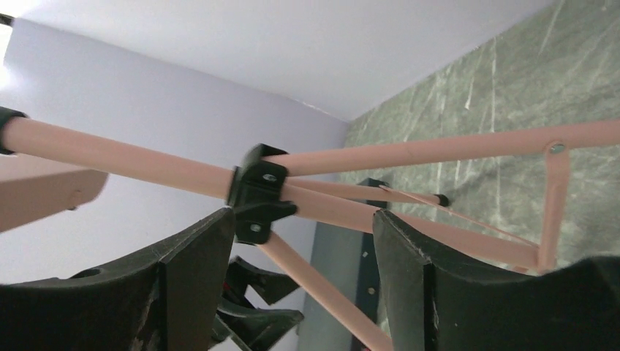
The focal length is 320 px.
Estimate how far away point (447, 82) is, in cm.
51.7
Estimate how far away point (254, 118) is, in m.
0.896
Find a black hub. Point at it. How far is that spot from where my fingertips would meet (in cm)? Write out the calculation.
Where the fingertips would meet: pixel (303, 214), depth ≈ 14.9 cm
Black hub: pixel (256, 193), depth ≈ 18.1 cm
Ahead = object depth - fingertip depth = 18.1 - 14.9 = 3.2 cm
Right of the fingertips ≈ -2.8 cm
Down from the fingertips ≈ -0.8 cm
Distance = √(ahead² + right² + down²) = √(3.2² + (-2.8)² + (-0.8)²) = 4.3 cm
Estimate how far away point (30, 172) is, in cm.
26.0
